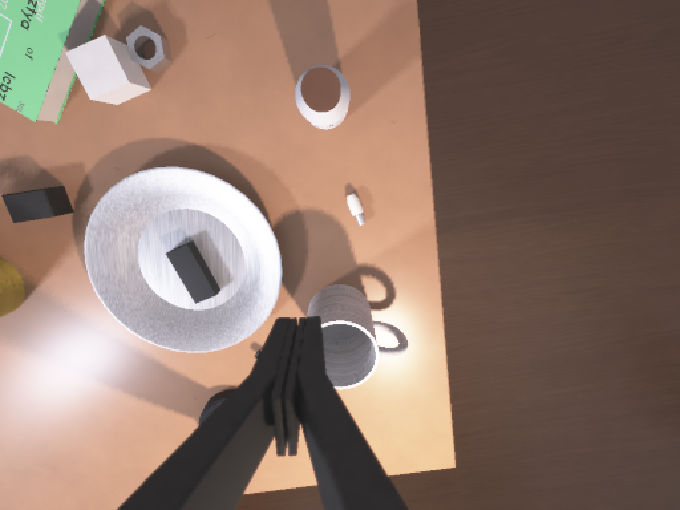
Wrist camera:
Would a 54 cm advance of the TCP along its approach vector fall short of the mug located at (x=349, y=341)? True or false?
false
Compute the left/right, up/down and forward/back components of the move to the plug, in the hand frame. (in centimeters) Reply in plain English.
3.8 cm to the right, 0.6 cm up and 27.3 cm forward, gripper frame.
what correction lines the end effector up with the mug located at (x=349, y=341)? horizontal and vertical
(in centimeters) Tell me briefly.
That's 3.3 cm to the right and 15.7 cm down.
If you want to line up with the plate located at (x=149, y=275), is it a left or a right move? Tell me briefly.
Left, that's it.
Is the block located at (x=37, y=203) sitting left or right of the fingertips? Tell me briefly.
That's left.
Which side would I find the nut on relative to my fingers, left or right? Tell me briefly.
Going by the photo, left.
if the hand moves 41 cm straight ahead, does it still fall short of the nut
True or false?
false
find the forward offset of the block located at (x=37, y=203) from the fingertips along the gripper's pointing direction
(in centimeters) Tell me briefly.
Around 26.4 cm forward.
